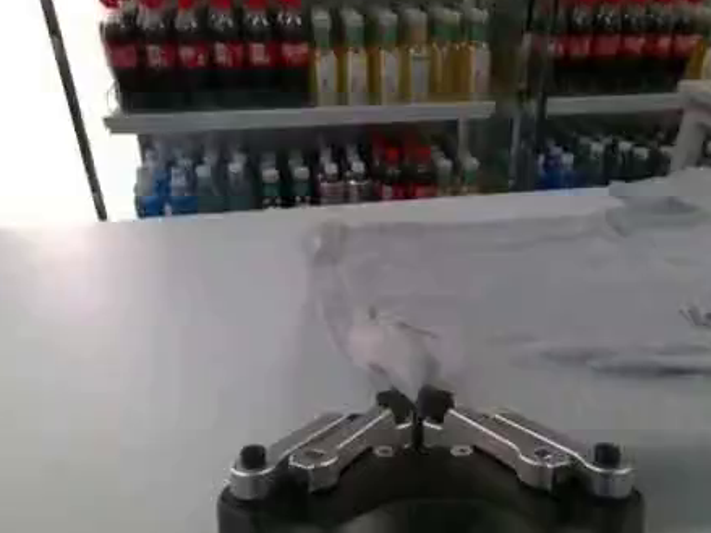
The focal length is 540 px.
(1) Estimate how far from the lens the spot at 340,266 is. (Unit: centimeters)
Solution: 43.5 centimeters
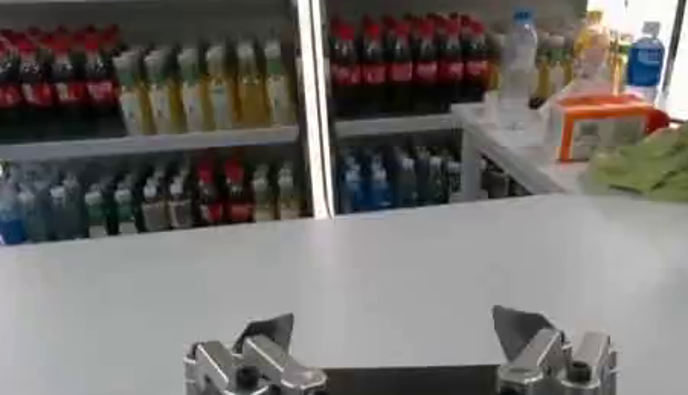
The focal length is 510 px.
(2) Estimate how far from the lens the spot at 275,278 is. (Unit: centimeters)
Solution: 51.5 centimeters
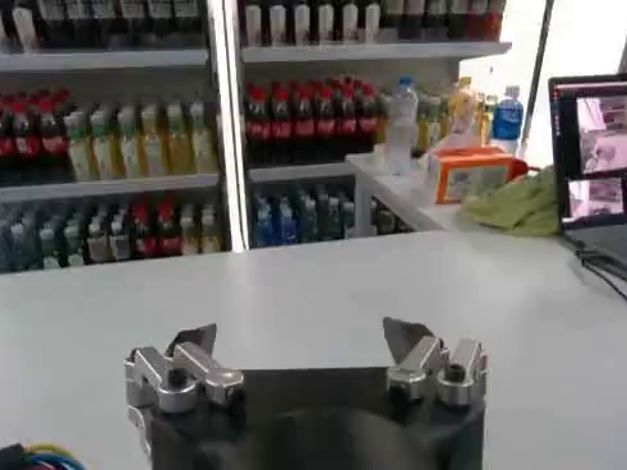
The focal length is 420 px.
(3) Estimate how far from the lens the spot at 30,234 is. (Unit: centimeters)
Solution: 127.2 centimeters
